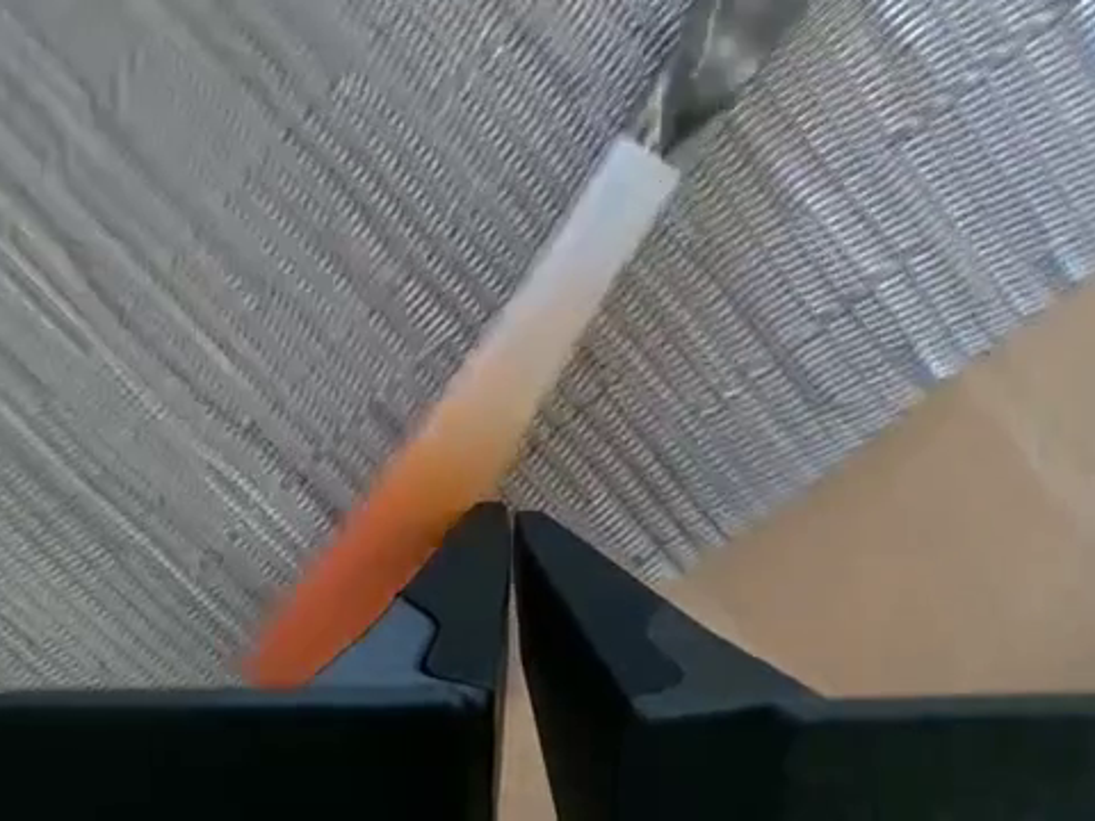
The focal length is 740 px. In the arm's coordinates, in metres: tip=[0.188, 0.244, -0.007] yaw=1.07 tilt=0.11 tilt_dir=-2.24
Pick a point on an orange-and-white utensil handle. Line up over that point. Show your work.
Orange-and-white utensil handle: at (512, 368)
Going straight down, the gripper lands at: (515, 497)
Error right in the image ≈ -0.001 m
Error up in the image ≈ 0.025 m
Image right, in the arm's axes = (cos(yaw), sin(yaw)) = (cos(1.07), sin(1.07)) = (0.480, 0.877)
Image up, in the arm's axes = (-sin(yaw), cos(yaw)) = (-0.877, 0.480)
Move = error right × image right + error up × image up = -0.001 × (0.480, 0.877) + 0.025 × (-0.877, 0.480) = (-0.022, 0.011) m
New position = tip + move = (0.188, 0.244) + (-0.022, 0.011) = (0.166, 0.255) m
Length of the move = √((-0.022)² + 0.011²) = 0.025 m
Lined up to begin with (within 0.02 m)? 0.025 ≥ 0.02, so no
